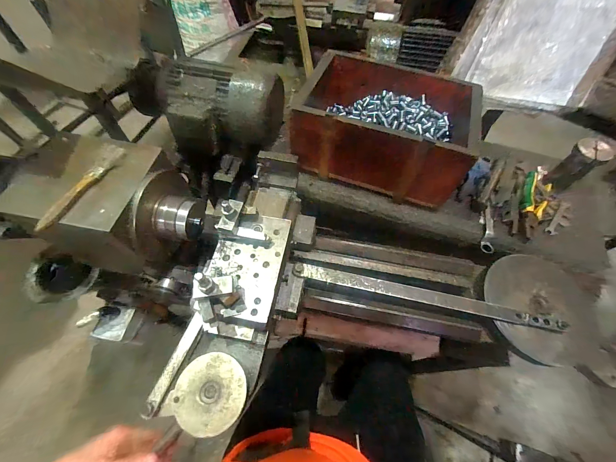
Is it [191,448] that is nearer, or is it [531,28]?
[531,28]

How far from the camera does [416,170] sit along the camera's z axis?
527 millimetres

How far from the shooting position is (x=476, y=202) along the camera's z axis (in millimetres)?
605

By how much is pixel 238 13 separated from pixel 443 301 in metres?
2.516

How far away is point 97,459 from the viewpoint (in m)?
0.321

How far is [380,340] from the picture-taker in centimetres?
59.2

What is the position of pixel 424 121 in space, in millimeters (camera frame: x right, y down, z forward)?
(264, -248, 609)

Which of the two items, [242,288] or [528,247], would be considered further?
[528,247]

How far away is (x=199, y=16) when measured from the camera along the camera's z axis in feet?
5.548

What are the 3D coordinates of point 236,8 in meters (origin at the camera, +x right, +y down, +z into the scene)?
(-0.543, -1.684, 2.043)

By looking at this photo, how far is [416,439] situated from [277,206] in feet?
1.938

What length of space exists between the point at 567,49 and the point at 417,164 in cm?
40.8

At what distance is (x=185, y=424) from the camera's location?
0.364 metres

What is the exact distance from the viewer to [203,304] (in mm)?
380

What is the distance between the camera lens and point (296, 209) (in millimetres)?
559

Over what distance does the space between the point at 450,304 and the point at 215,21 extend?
2.147 metres

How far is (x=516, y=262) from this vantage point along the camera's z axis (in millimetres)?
513

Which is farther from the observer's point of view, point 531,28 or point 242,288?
point 531,28

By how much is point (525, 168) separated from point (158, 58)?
2.949 feet

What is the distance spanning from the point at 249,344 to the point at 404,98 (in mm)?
616

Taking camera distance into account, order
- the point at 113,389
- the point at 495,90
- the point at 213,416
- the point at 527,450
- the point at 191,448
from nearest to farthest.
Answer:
the point at 213,416
the point at 527,450
the point at 495,90
the point at 191,448
the point at 113,389

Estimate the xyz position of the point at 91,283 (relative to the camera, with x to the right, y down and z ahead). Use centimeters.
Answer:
(-46.9, 11.5, 58.5)

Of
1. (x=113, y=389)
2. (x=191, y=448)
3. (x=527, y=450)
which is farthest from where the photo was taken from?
(x=113, y=389)
